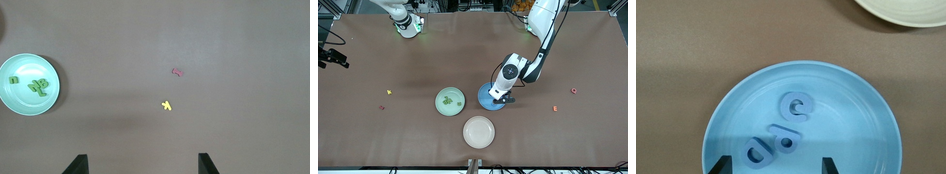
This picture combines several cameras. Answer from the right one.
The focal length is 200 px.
Work out how far left or right the round blue plate at column 866, row 117 is from the claw. A rough figure will do.
right: 9cm
Project the fingertip-to-round blue plate at column 866, row 117 vector onto the approach axis: how long is it? A rough figure will do.
5cm
In the end effector frame, what up/down move lines me up with the round blue plate at column 866, row 117? A rough figure will do.
up: 3cm
